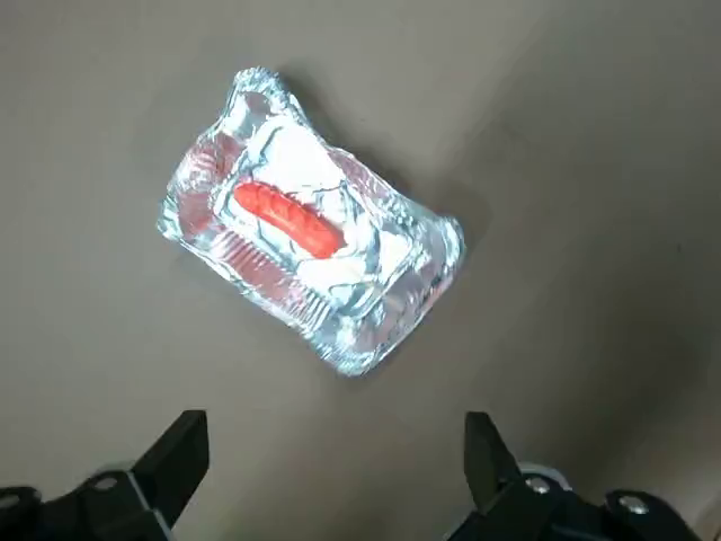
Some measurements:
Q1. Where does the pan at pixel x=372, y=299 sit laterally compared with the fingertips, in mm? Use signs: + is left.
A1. -13

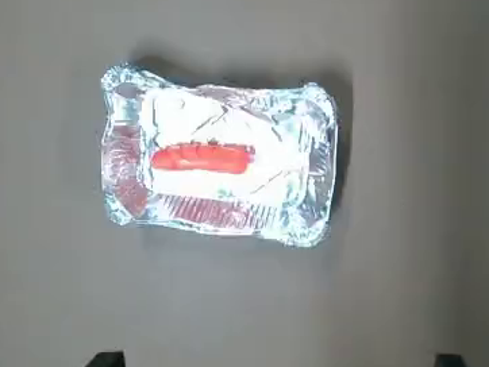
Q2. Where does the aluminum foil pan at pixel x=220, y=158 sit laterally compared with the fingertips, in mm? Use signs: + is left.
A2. 89

